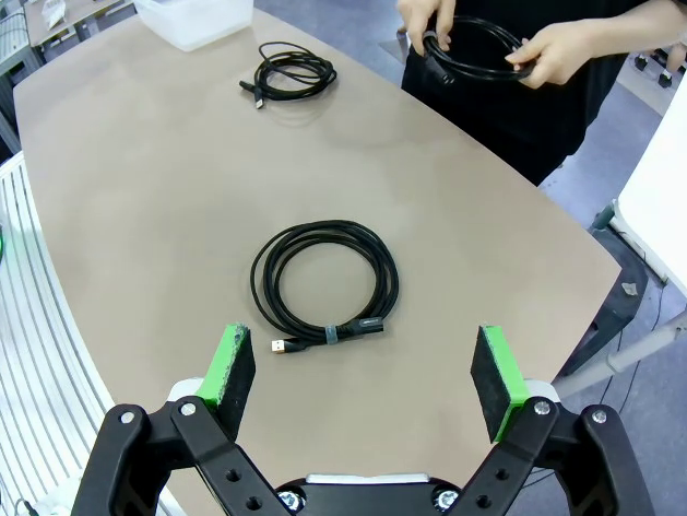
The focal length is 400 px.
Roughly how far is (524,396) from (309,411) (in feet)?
1.011

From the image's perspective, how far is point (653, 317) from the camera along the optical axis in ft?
4.501

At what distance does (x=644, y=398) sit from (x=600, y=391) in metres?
0.260

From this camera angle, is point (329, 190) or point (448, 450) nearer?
point (448, 450)

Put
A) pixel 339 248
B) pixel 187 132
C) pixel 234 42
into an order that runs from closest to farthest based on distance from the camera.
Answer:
1. pixel 339 248
2. pixel 187 132
3. pixel 234 42

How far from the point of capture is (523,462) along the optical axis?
7.0cm

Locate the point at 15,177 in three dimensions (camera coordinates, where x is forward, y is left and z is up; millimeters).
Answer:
(715, 807, 203)

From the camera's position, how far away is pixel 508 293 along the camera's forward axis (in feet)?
1.444

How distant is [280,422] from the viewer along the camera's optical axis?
1.185ft

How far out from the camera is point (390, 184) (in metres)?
0.515

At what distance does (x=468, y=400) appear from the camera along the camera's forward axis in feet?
1.236

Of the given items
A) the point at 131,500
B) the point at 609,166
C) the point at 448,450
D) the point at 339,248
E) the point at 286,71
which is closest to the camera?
the point at 131,500

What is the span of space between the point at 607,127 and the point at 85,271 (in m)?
2.746

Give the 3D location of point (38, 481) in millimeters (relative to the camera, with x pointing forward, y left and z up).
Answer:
(410, 483, -348)

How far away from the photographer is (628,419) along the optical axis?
1165mm

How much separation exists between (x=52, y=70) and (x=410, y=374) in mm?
1016

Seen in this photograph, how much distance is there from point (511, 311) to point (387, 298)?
5.89 inches

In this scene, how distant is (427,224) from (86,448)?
587mm

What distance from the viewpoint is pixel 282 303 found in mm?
415

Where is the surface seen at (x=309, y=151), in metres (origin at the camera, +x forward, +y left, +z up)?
(0.541, 0.048, 0.150)

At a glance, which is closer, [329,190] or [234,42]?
[329,190]

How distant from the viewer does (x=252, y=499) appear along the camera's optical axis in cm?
6.4

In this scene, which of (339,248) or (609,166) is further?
(609,166)
